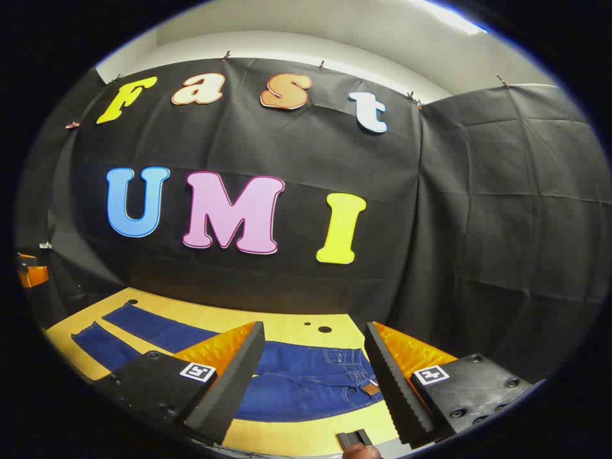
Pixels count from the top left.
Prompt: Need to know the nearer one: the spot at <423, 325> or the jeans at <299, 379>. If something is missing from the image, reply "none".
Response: The jeans at <299, 379>

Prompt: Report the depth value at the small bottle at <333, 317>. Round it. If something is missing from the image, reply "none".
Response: none

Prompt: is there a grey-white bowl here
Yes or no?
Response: No

